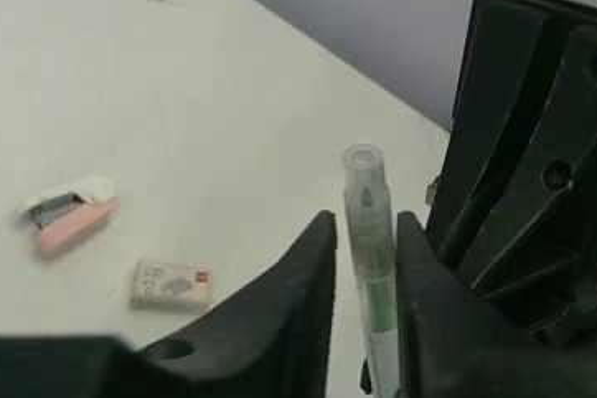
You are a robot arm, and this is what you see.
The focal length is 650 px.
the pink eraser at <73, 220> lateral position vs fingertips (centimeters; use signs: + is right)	-21.8
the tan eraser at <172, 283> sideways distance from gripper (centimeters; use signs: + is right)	-15.3
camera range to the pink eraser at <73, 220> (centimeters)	45.3
